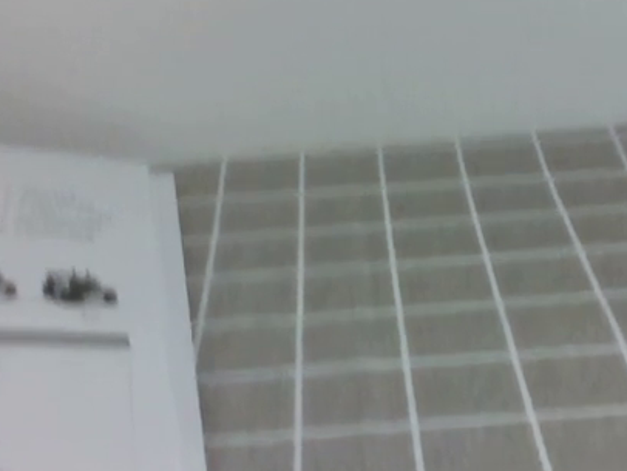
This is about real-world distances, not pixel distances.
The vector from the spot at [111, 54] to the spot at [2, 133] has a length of 8.9 cm.
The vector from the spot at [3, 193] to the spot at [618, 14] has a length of 37.0 cm.
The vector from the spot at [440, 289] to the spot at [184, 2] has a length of 22.8 cm.
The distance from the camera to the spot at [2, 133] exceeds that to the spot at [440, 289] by 12.3 cm.
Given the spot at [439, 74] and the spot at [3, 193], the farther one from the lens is the spot at [439, 74].
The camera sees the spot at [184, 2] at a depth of 55.1 cm.
